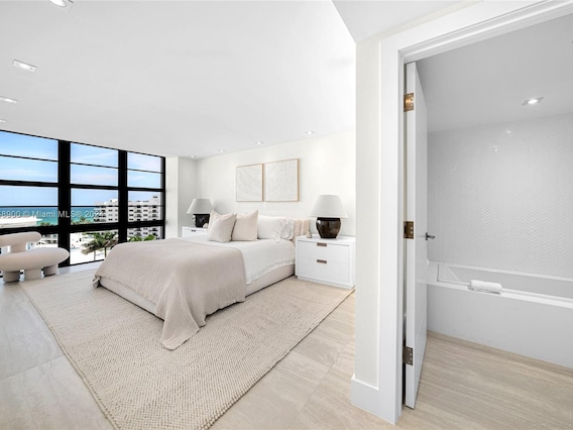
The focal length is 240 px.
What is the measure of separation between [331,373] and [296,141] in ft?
11.8

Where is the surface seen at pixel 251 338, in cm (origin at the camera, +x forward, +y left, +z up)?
(205, 28, -103)

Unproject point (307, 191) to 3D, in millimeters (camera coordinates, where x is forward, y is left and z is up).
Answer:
(4205, -374, 414)

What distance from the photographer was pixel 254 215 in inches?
153

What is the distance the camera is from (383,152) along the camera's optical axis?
124 centimetres

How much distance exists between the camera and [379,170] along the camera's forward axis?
127 cm

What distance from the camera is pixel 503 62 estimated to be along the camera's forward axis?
149 cm

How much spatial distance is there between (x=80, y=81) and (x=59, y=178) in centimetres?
309

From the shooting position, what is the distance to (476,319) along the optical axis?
1869 millimetres

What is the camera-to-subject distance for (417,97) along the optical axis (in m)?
1.33

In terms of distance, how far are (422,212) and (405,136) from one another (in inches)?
21.3

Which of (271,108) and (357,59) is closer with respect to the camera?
(357,59)

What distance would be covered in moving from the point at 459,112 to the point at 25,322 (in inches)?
182

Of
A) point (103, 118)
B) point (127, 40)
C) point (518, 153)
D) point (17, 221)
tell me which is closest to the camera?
point (127, 40)

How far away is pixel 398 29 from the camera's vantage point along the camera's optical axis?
1214 millimetres

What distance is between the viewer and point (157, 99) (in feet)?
8.96

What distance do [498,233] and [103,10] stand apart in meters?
3.92

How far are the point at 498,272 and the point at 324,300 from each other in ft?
6.39

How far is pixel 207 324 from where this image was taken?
7.59 ft

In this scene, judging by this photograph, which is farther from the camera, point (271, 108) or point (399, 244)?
point (271, 108)

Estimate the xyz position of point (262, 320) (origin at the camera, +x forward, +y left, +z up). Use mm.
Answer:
(2360, 220, -1017)

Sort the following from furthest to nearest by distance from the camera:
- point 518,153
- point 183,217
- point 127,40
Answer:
1. point 183,217
2. point 518,153
3. point 127,40
